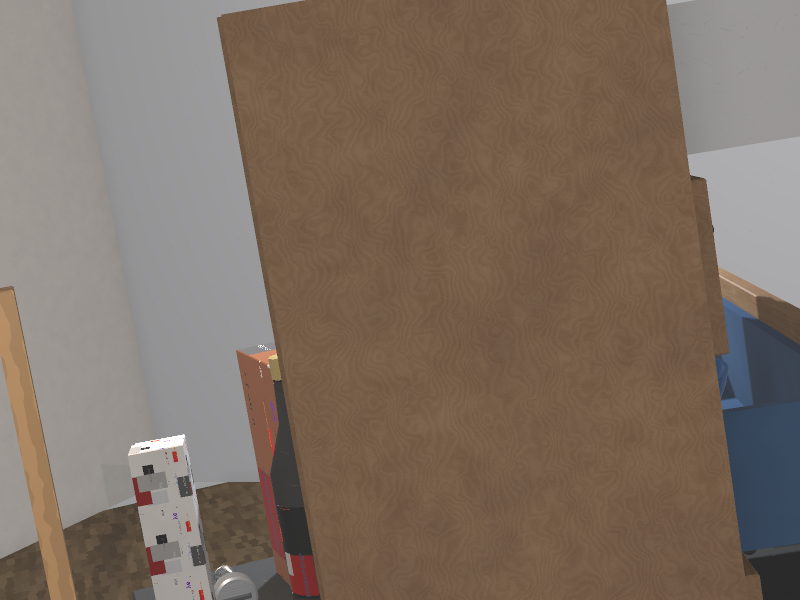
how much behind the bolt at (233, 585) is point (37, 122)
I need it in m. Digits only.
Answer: 4.188
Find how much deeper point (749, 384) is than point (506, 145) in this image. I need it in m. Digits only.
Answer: 0.330
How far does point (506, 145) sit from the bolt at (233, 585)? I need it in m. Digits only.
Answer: 0.581
